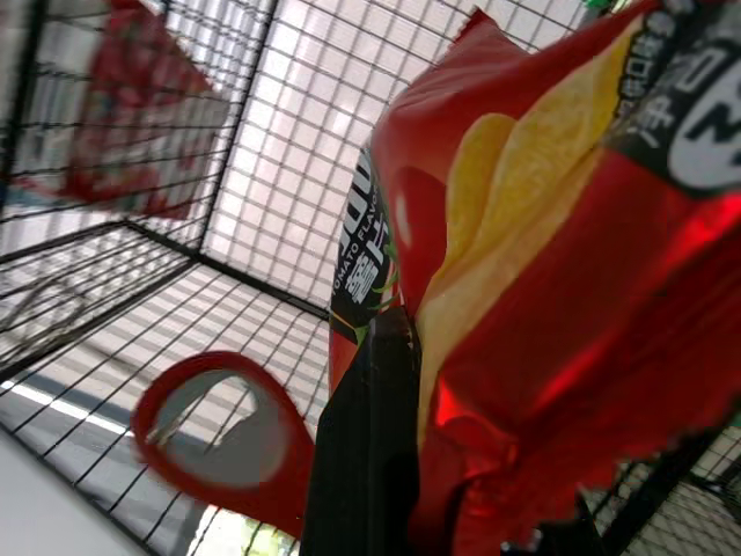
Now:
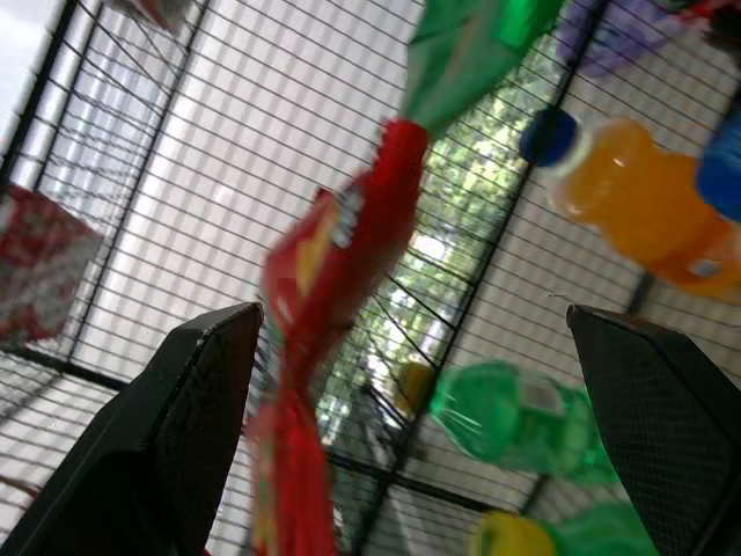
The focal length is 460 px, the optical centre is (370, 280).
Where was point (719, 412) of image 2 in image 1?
on the gripper
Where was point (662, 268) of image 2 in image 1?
out of view
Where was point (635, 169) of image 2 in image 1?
out of view
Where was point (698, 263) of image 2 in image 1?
out of view
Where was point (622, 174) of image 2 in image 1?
out of view
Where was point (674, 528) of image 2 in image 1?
on the gripper
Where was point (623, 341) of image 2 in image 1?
on the gripper
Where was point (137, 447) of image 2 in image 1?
on the gripper
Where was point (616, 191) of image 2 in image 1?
out of view
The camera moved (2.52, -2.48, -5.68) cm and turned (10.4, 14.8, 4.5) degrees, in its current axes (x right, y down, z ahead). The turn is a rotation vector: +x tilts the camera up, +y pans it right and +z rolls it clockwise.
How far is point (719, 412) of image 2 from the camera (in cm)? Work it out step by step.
In image 1: it moves with the camera, so can't triangulate
Depth ≈ 6.0 cm
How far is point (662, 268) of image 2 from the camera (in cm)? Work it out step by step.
In image 1: out of view, so can't triangulate
Depth ≈ 25.8 cm
